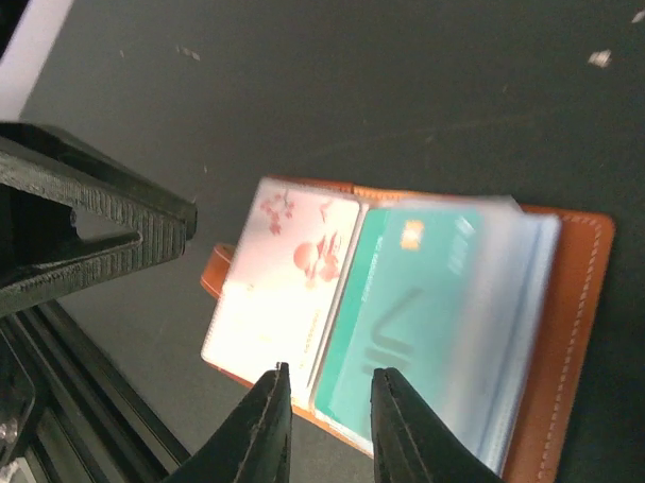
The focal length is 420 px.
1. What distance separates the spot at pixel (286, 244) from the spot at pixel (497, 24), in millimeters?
Roughly 133 mm in a straight line.
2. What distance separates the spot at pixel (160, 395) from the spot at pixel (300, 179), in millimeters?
Roughly 144 mm in a straight line.
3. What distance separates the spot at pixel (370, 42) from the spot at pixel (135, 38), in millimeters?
Roughly 272 mm in a straight line.
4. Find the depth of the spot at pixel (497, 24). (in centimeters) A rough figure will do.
18 cm, roughly.
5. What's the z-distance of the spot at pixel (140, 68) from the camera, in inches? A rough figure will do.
14 in.
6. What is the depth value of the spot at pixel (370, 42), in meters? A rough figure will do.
Approximately 0.22 m.
